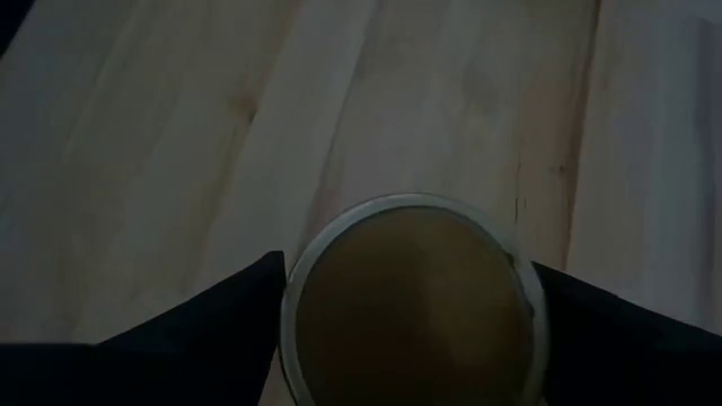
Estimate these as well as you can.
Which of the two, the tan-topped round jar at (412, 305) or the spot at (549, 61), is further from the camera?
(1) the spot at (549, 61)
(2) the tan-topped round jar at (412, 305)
(1)
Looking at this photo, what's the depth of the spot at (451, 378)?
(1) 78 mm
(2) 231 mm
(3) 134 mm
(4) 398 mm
(1)
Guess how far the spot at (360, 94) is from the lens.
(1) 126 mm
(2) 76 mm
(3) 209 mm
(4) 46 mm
(3)
